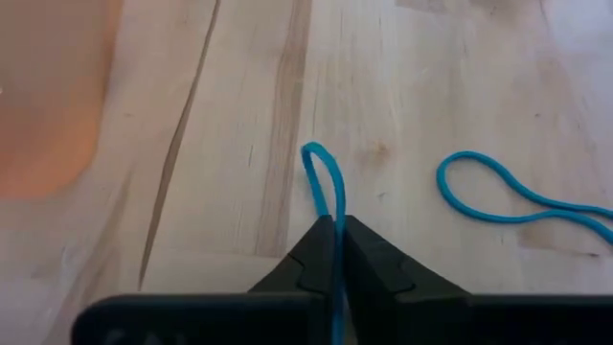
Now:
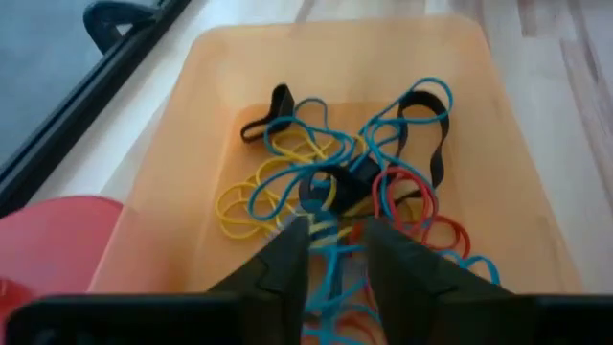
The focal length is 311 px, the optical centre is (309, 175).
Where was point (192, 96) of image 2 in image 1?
out of view
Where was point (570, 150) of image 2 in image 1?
out of view
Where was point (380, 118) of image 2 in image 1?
out of view
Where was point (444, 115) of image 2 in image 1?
out of view
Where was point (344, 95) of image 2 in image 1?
out of view
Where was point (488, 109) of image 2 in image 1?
out of view
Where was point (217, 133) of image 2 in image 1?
out of view
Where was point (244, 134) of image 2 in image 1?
out of view
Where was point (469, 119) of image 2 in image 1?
out of view
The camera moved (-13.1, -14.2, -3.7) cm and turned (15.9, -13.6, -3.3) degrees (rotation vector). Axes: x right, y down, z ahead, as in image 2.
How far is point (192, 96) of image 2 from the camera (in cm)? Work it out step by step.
Match in image 1: out of view, so can't triangulate
Depth by eye ≈ 21.6 cm
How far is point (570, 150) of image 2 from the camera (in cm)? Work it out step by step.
Match in image 1: out of view, so can't triangulate
Depth by eye ≈ 21.2 cm
